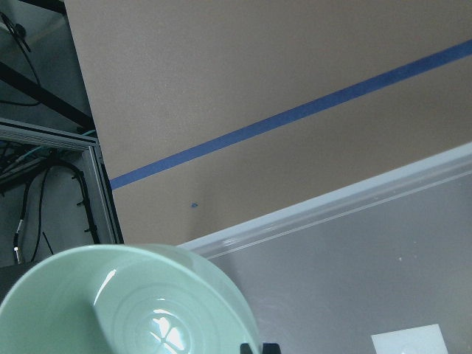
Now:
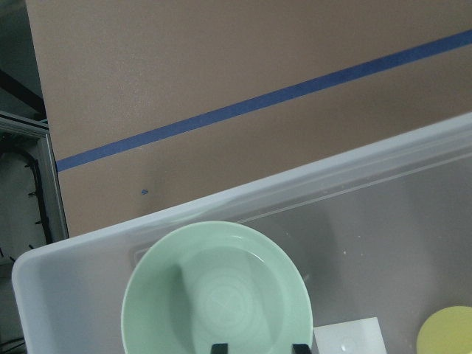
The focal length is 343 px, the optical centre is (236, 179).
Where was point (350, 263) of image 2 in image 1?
[406, 269]
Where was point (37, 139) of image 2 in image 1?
[81, 152]
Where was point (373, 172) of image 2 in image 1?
[426, 176]
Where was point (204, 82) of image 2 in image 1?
[246, 95]
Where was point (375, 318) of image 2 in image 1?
[437, 325]
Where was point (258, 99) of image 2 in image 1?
[301, 108]
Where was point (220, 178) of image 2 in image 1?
[268, 189]
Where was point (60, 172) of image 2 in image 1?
[114, 190]
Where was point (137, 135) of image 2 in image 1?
[184, 151]
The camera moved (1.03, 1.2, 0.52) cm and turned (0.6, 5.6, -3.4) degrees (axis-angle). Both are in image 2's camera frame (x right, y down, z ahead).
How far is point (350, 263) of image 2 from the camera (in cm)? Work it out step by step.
Match in image 1: (406, 269)
Lens distortion: small
Corrected for the turn = (406, 269) rotated by (-0.6, -5.6, 3.4) degrees = (361, 278)
Disparity in y = 278 - 263 = 15 px
Pixels from centre = 278 - 179 = 99 px
Depth = (focal length · move down - pixels from centre · move ahead) / disparity = (343 · 1.2 - 99 · 0.52) / 15 = (411.6 - 51.48) / 15 = 360.12 / 15 = 24.0 cm
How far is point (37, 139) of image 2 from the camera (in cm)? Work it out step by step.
Match in image 1: (81, 152)
Lens distortion: small
Corrected for the turn = (81, 152) rotated by (-0.6, -5.6, 3.4) degrees = (41, 144)
Disparity in y = 144 - 139 = 5 px, too small to triangulate
Estimated depth ≈ 102.0 cm
